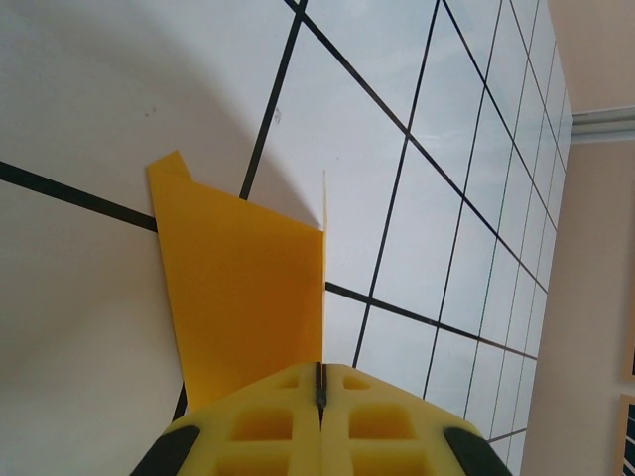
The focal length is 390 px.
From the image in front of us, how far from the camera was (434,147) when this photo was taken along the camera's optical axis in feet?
0.850

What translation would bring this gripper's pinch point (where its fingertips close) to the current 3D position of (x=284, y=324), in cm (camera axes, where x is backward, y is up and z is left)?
(-6.7, 0.0, 1.4)

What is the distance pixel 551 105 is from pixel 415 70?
1.274 feet

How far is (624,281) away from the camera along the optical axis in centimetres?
59.8

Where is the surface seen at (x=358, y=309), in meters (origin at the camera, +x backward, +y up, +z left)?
(-0.206, -0.037, -0.023)

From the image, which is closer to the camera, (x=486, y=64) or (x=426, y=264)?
(x=426, y=264)

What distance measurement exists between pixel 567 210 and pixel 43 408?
0.762 m

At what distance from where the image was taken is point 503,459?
1.550ft

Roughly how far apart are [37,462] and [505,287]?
1.368 ft

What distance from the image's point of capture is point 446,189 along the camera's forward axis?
28.0 centimetres

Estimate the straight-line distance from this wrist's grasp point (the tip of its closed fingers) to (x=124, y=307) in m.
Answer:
0.062

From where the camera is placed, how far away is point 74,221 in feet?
0.335

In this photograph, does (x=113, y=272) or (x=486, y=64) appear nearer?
(x=113, y=272)

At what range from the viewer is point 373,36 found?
19.7 centimetres

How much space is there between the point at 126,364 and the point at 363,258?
4.90 inches

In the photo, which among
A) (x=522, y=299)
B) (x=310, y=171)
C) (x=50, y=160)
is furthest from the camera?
(x=522, y=299)

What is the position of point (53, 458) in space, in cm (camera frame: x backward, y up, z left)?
(-10.2, -5.8, 6.9)

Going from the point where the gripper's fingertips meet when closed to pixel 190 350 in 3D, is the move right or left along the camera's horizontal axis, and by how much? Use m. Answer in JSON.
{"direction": "left", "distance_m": 0.043}

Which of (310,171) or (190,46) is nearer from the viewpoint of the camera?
(190,46)

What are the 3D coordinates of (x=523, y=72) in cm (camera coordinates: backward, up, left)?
(-40.5, 17.5, -21.7)

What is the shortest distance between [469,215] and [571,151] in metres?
0.518

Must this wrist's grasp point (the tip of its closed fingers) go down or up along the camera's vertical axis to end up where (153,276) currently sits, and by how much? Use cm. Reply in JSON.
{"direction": "up", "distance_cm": 2.3}

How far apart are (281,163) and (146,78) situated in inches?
2.29

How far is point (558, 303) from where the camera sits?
2.076 ft

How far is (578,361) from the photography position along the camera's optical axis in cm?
59.8

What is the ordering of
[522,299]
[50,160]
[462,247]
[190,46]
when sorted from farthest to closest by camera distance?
[522,299], [462,247], [190,46], [50,160]

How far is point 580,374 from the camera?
23.37 inches
